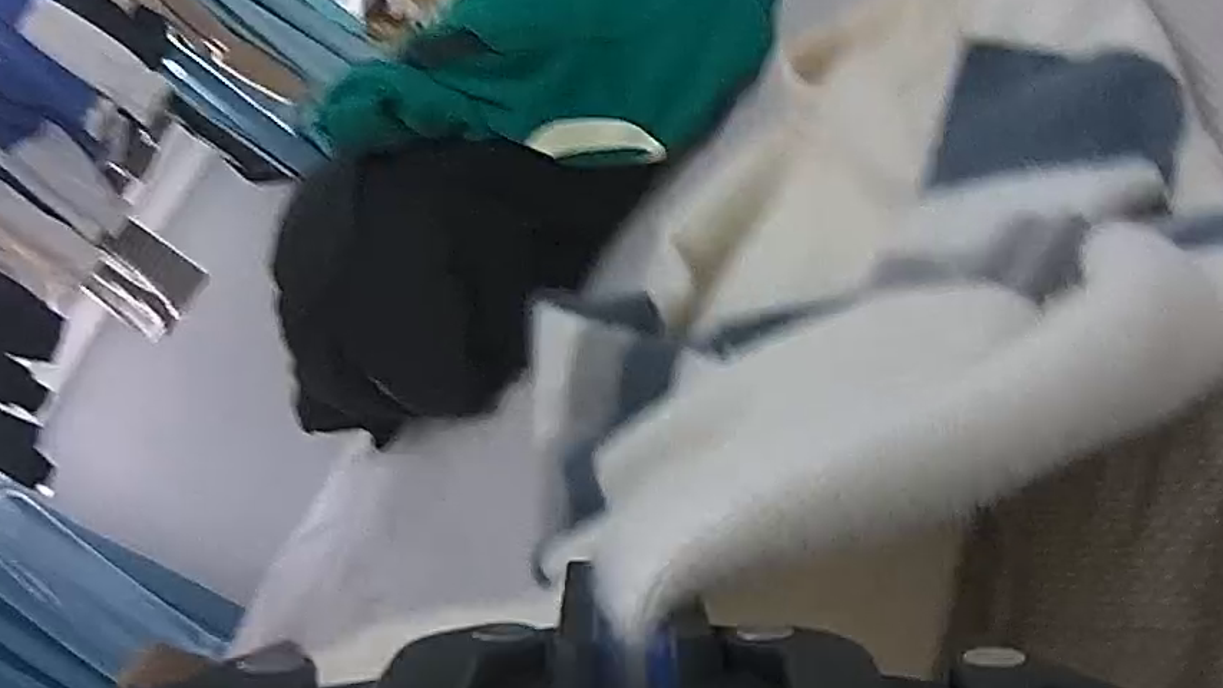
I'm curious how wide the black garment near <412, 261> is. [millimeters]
215 millimeters.

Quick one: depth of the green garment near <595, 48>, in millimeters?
873 millimeters.

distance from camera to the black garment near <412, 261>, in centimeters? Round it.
88 centimeters.

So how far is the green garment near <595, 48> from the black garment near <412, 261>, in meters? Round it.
0.24 meters.

